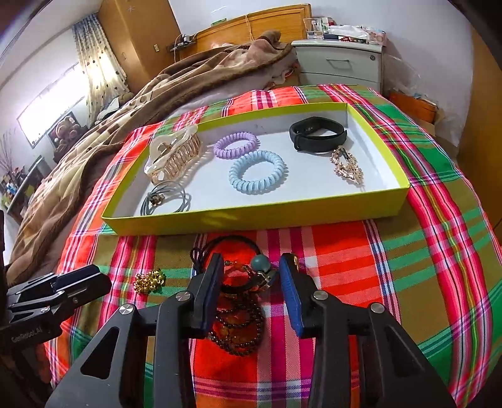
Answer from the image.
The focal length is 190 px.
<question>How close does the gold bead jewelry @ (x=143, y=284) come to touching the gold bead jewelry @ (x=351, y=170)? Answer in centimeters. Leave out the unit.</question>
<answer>17.2</answer>
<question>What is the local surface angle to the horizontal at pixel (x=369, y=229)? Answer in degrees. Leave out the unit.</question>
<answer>0</answer>
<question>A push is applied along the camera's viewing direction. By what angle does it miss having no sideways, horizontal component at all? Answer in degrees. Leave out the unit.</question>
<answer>41</answer>
